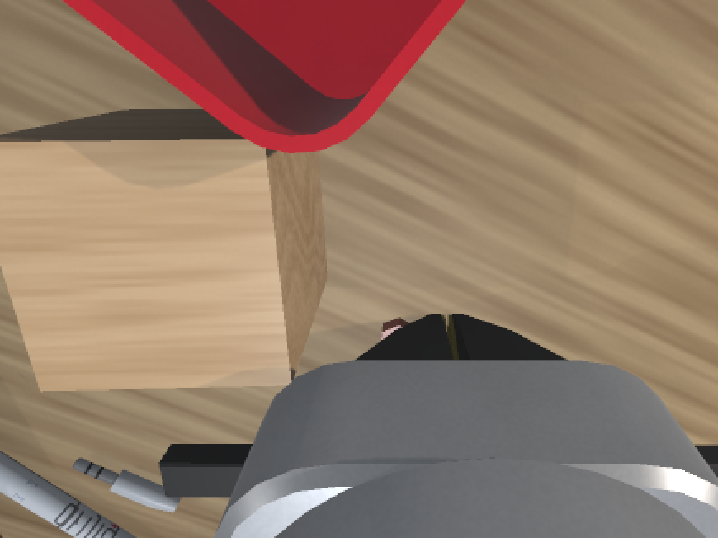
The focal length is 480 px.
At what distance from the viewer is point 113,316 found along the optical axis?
0.320ft

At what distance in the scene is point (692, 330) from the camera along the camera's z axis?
14.2cm

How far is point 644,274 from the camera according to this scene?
0.136 meters

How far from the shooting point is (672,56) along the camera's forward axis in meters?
0.110

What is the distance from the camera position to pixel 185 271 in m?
0.092

